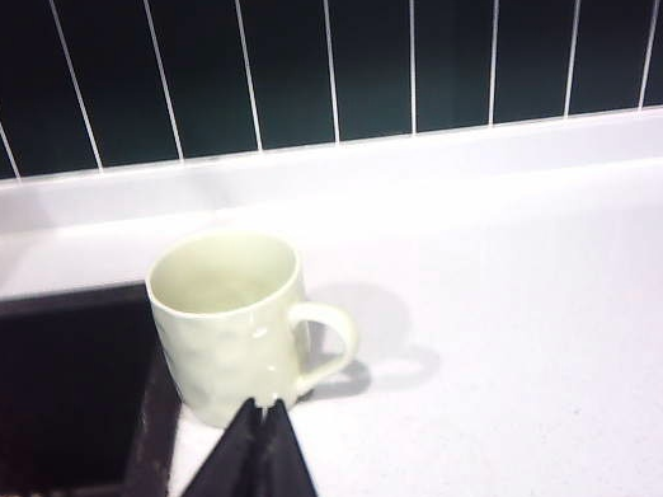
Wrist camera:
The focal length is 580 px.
Could you work out how far sideways the hand must move to line up with the mug?
Roughly 3.4 centimeters left.
Along the gripper's pointing direction, how far is the fingertip plane from the mug?
Close to 16.0 centimeters.
